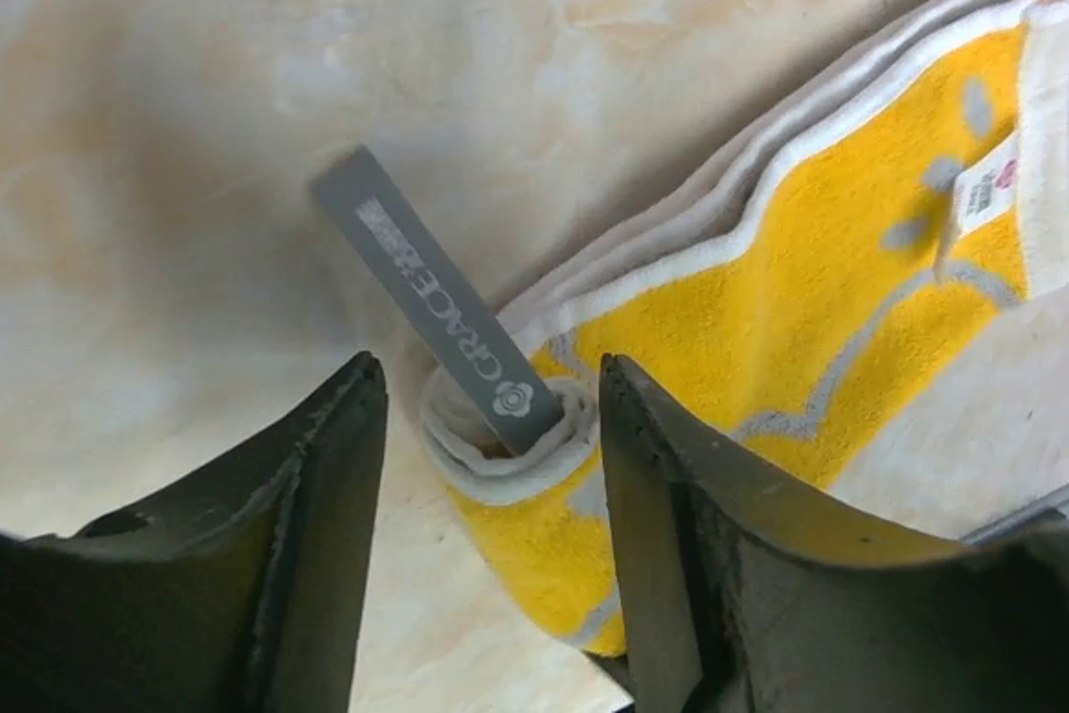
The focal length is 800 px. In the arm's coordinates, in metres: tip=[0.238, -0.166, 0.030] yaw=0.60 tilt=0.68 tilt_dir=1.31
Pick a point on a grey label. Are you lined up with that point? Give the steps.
Grey label: at (355, 190)
Where the gripper would land if lowered vertically: (490, 375)
Error right in the picture ≈ -0.018 m
Error up in the picture ≈ 0.035 m
Picture right, in the arm's axes = (cos(yaw), sin(yaw)) = (cos(0.60), sin(0.60)) = (0.825, 0.565)
Picture up, in the arm's axes = (-sin(yaw), cos(yaw)) = (-0.565, 0.825)
Move = error right × picture right + error up × picture up = -0.018 × (0.825, 0.565) + 0.035 × (-0.565, 0.825) = (-0.035, 0.019) m
Goal = tip + move = (0.238, -0.166) + (-0.035, 0.019) = (0.203, -0.147) m
Distance to move = √((-0.035)² + 0.019²) = 0.040 m
Lined up (within 0.02 m)? 0.040 ≥ 0.02, so no
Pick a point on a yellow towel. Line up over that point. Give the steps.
Yellow towel: at (864, 226)
Where the gripper would land if lowered vertically: (490, 375)
Error right in the picture ≈ 0.122 m
Error up in the picture ≈ 0.001 m
Picture right, in the arm's axes = (cos(yaw), sin(yaw)) = (cos(0.60), sin(0.60)) = (0.825, 0.565)
Picture up, in the arm's axes = (-sin(yaw), cos(yaw)) = (-0.565, 0.825)
Move = error right × picture right + error up × picture up = 0.122 × (0.825, 0.565) + 0.001 × (-0.565, 0.825) = (0.100, 0.070) m
Goal = tip + move = (0.238, -0.166) + (0.100, 0.070) = (0.338, -0.096) m
Distance to move = √(0.100² + 0.070²) = 0.122 m
Lined up to begin with (within 0.02 m)? 0.122 ≥ 0.02, so no
